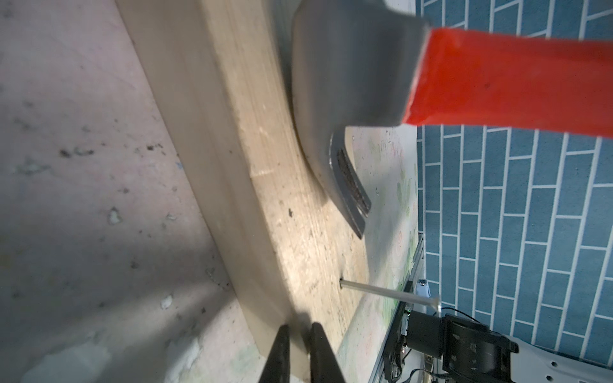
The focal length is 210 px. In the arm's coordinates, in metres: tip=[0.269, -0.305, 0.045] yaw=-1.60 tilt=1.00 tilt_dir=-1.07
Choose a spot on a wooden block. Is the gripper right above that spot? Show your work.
Wooden block: at (214, 48)
Going straight down, the gripper lands at: (269, 313)
Gap right in the image ≈ -0.042 m
Gap up in the image ≈ 0.090 m
Image right, in the arm's axes = (cos(yaw), sin(yaw)) = (cos(-1.60), sin(-1.60)) = (-0.029, -1.000)
Image up, in the arm's axes = (-sin(yaw), cos(yaw)) = (1.000, -0.029)
Move = gap right × image right + gap up × image up = -0.042 × (-0.029, -1.000) + 0.090 × (1.000, -0.029) = (0.091, 0.039) m
Target = tip + move = (0.269, -0.305) + (0.091, 0.039) = (0.360, -0.266) m
Distance to move = √(0.091² + 0.039²) = 0.099 m
Lined up (within 0.02 m)? 0.099 ≥ 0.02, so no
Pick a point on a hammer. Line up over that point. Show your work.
Hammer: at (382, 71)
Going straight down, the gripper lands at: (269, 313)
Gap right in the image ≈ -0.006 m, ignoring height (the point only appears right of the landing spot because of the viewpoint)
Gap up in the image ≈ 0.090 m
Image right, in the arm's axes = (cos(yaw), sin(yaw)) = (cos(-1.60), sin(-1.60)) = (-0.029, -1.000)
Image up, in the arm's axes = (-sin(yaw), cos(yaw)) = (1.000, -0.029)
Move = gap right × image right + gap up × image up = -0.006 × (-0.029, -1.000) + 0.090 × (1.000, -0.029) = (0.090, 0.003) m
Target = tip + move = (0.269, -0.305) + (0.090, 0.003) = (0.359, -0.302) m
Distance to move = √(0.090² + 0.003²) = 0.090 m
Lined up before moving (within 0.02 m)? 0.090 ≥ 0.02, so no
